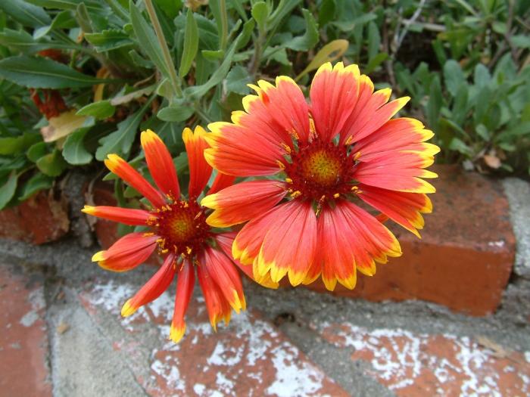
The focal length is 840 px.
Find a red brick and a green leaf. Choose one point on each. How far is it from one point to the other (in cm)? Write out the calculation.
Red brick: at (450, 250), depth ≈ 35.6 cm
Green leaf: at (188, 44), depth ≈ 29.8 cm
Offset in the image plane ≈ 13.1 cm
Depth offset = 35.6 − 29.8 = 5.8 cm
Straight-line distance = √(offset in the image plane² + depth offset²) = √(13.1² + 5.8²) = 14.3 cm
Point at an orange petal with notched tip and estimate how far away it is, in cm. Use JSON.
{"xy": [182, 300], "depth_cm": 30.2}
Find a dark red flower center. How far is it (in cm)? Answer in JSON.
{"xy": [320, 171], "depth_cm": 28.5}
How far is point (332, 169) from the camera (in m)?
0.286
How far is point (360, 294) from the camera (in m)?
0.376
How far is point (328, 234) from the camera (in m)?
0.278
